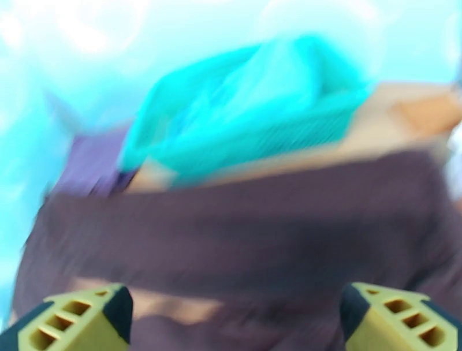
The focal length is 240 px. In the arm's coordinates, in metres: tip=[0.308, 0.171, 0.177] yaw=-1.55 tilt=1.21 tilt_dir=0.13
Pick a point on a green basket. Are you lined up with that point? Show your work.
Green basket: pixel (209, 149)
Spot straight below the gripper: (285, 329)
Offset right in the image: about -0.068 m
Offset up in the image: about 0.216 m
Image right, in the arm's axes = (cos(yaw), sin(yaw)) = (cos(-1.55), sin(-1.55)) = (0.021, -1.000)
Image up, in the arm's axes = (-sin(yaw), cos(yaw)) = (1.000, 0.021)
Move = offset right * image right + offset up * image up = -0.068 * (0.021, -1.000) + 0.216 * (1.000, 0.021) = (0.215, 0.073) m
New position = tip + move = (0.308, 0.171) + (0.215, 0.073) = (0.523, 0.244) m
Length of the move = sqrt(0.215^2 + 0.073^2) = 0.227 m
Lined up (within 0.02 m)? 0.227 >= 0.02, so no
